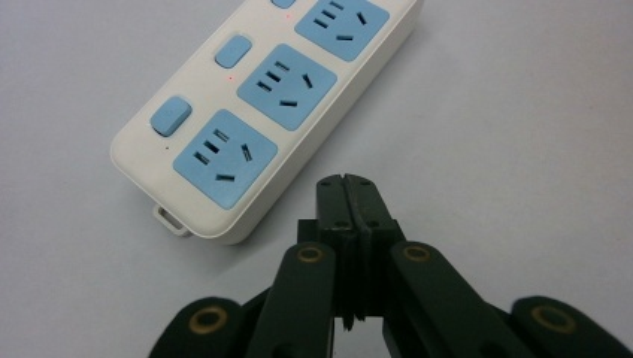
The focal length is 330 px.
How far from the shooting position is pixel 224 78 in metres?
0.151

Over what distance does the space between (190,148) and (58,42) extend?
14.0 centimetres

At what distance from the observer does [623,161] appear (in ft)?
0.515

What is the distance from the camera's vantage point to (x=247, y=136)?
141 millimetres

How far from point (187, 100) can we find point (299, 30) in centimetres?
6.2

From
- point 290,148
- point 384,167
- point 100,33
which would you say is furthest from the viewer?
point 100,33

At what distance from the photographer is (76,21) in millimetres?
203

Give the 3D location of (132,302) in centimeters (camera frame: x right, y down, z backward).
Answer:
(-8.7, 5.8, -15.2)

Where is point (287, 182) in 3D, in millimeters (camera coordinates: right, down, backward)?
(-14, 2, -153)

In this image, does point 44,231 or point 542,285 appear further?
point 44,231

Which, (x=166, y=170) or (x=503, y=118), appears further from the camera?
(x=503, y=118)

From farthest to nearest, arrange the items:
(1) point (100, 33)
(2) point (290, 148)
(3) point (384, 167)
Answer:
(1) point (100, 33)
(3) point (384, 167)
(2) point (290, 148)

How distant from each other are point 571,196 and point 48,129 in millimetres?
278

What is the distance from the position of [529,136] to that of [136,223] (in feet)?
0.669

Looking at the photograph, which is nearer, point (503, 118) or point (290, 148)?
point (290, 148)

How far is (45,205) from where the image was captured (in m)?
0.169

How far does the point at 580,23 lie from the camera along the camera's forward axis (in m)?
0.179

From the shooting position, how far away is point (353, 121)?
172 millimetres

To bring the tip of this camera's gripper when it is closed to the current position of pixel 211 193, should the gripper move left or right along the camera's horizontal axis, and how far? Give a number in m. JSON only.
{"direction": "left", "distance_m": 0.053}

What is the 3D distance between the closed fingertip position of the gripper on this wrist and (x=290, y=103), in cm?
5.7

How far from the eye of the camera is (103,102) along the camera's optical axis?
18.5 cm

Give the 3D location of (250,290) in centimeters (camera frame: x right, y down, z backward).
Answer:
(-3.1, 5.2, -15.1)

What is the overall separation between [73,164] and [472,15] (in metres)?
0.239

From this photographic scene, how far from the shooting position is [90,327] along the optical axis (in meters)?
0.150

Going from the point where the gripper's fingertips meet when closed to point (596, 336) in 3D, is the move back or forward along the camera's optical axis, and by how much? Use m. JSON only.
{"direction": "back", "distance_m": 0.062}

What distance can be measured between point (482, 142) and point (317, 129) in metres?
0.086

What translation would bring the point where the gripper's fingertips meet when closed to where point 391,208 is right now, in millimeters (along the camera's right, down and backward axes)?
(27, 7, -44)
